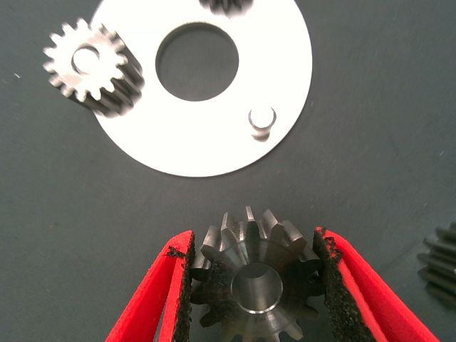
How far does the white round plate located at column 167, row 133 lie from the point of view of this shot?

16.4 centimetres.

